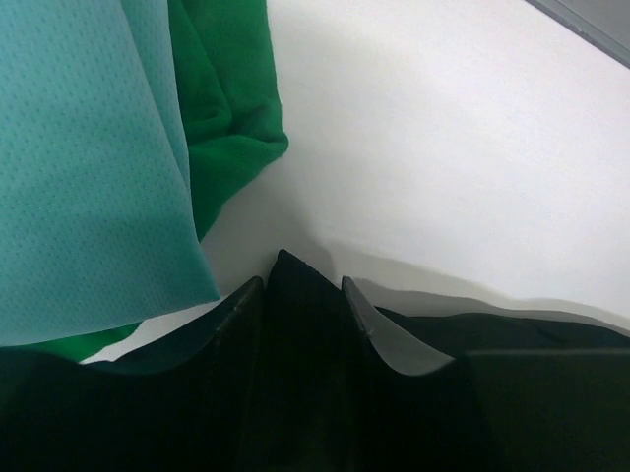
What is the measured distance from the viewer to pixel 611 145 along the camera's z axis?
0.699 ft

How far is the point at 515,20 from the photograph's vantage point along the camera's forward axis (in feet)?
0.559

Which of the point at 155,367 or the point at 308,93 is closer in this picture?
the point at 155,367

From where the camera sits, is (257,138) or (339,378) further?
(339,378)

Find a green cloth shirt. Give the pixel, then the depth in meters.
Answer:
[220,129], 0.109 meters

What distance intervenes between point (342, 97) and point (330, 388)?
129 millimetres

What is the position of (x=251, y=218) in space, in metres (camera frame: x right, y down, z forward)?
(-0.024, -0.008, 0.148)

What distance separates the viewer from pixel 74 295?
0.287ft

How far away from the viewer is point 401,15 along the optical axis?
15.1cm

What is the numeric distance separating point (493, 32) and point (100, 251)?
177 millimetres

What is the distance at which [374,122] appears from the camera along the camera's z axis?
157 millimetres

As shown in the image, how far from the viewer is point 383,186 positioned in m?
0.166

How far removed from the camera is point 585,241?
0.737ft

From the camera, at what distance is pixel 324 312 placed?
168mm

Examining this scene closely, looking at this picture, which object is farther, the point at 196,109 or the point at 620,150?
the point at 620,150

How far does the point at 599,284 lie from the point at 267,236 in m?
0.219

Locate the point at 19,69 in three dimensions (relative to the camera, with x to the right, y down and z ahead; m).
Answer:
(-0.047, -0.027, 0.061)
